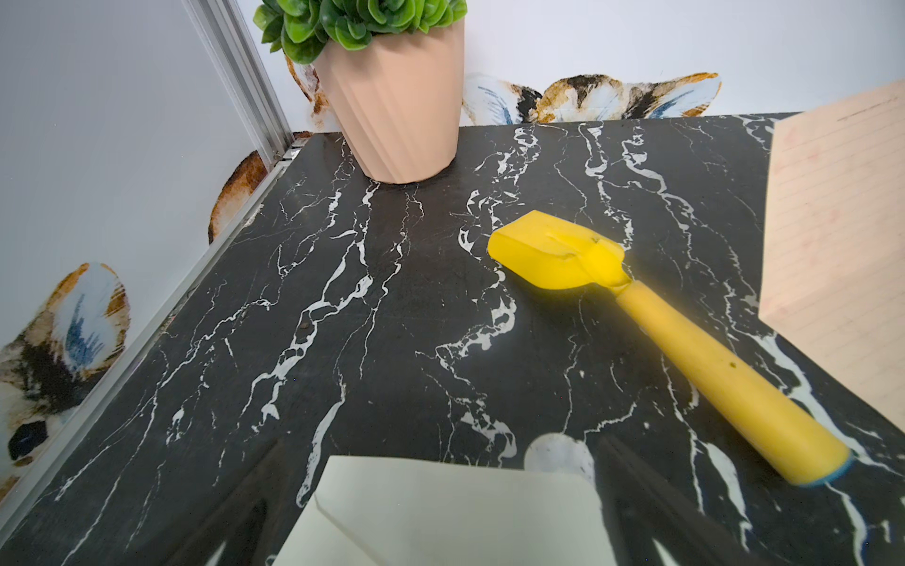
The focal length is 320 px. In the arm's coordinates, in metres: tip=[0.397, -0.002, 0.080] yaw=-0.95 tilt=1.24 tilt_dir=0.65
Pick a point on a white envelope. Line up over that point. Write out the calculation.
White envelope: at (394, 511)
Going straight down, the gripper lands at: (455, 505)
Gap right in the image ≈ -0.028 m
Gap up in the image ≈ -0.002 m
Image right, in the arm's axes = (cos(yaw), sin(yaw)) = (cos(-0.95), sin(-0.95)) = (0.582, -0.813)
Image up, in the arm's axes = (-sin(yaw), cos(yaw)) = (0.813, 0.582)
Move = gap right * image right + gap up * image up = -0.028 * (0.582, -0.813) + (-0.002) * (0.813, 0.582) = (-0.018, 0.022) m
Target = tip + move = (0.397, -0.002) + (-0.018, 0.022) = (0.379, 0.020) m
Distance to move = sqrt((-0.018)^2 + 0.022^2) = 0.028 m
Lined up to begin with (within 0.02 m)? 0.028 >= 0.02, so no
